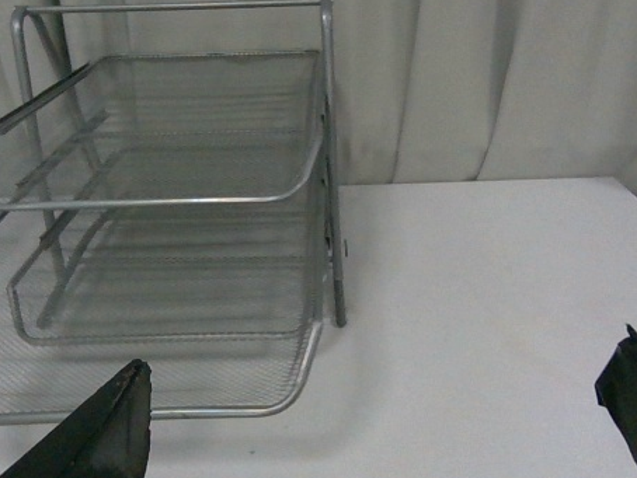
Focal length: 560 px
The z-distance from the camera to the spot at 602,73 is 66.4 centimeters.
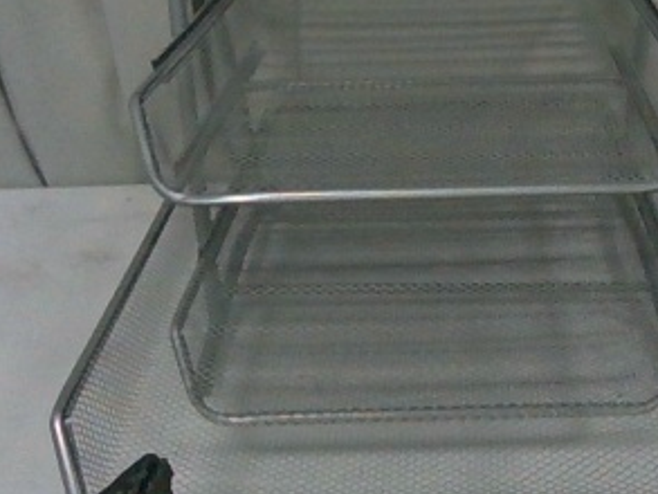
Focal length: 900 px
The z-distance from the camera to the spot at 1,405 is 54.7 centimeters.
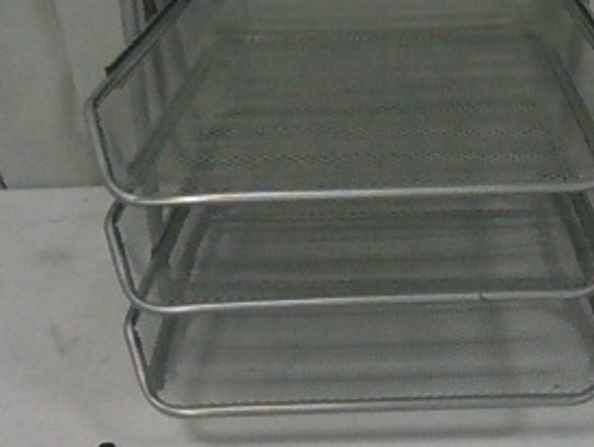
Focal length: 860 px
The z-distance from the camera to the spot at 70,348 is 57.1 centimeters.
